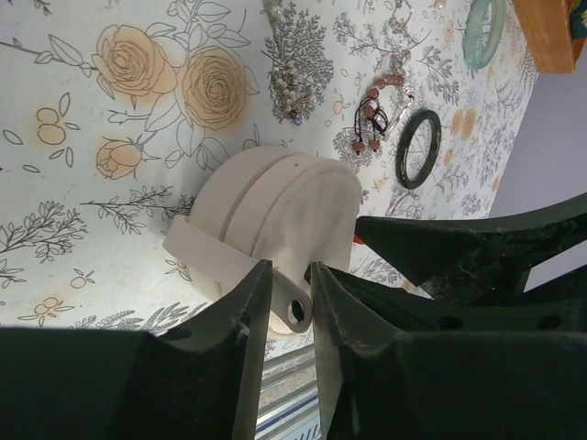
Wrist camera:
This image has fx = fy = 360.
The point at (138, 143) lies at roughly 6.2 inches from the camera.
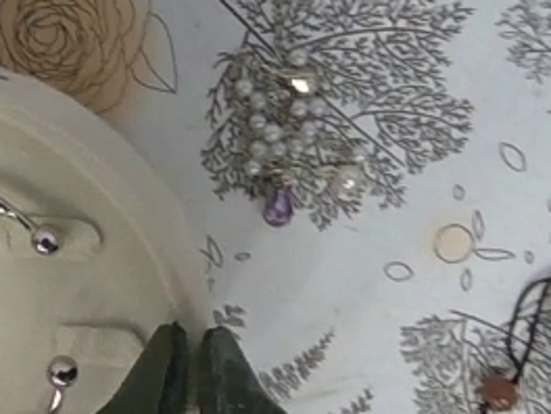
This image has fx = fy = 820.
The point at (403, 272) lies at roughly 7.4 inches from the camera.
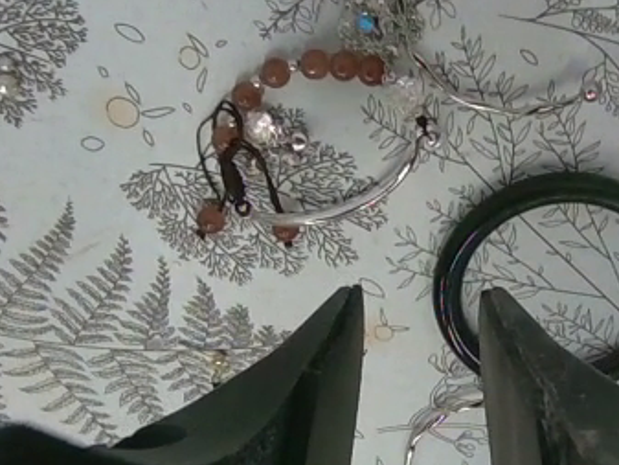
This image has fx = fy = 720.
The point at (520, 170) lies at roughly 7.8 inches from the camera.
